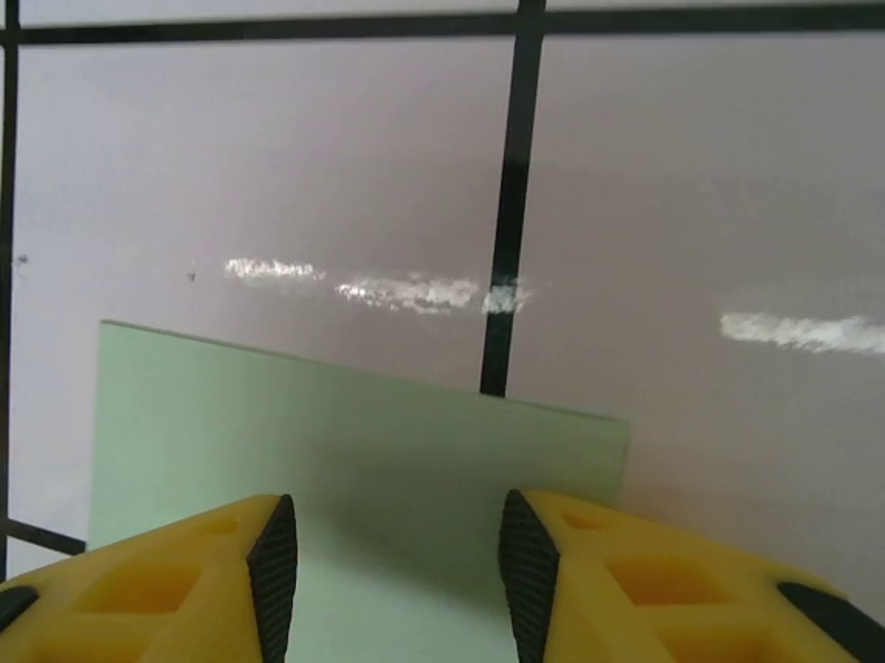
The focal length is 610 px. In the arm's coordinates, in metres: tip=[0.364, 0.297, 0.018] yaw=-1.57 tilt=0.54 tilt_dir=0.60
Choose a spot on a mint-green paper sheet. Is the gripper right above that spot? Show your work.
Mint-green paper sheet: at (397, 470)
Spot straight below the gripper: (414, 509)
Gap right in the image ~ -0.003 m
Gap up in the image ~ 0.006 m
Image right, in the arm's axes = (cos(yaw), sin(yaw)) = (cos(-1.57), sin(-1.57)) = (0.001, -1.000)
Image up, in the arm's axes = (-sin(yaw), cos(yaw)) = (1.000, 0.001)
Move = gap right * image right + gap up * image up = -0.003 * (0.001, -1.000) + 0.006 * (1.000, 0.001) = (0.006, 0.003) m
Goal = tip + move = (0.364, 0.297) + (0.006, 0.003) = (0.370, 0.300) m
Length of the move = sqrt(0.006**2 + 0.003**2) = 0.007 m
Lined up (within 0.02 m)? 0.007 < 0.02, so yes
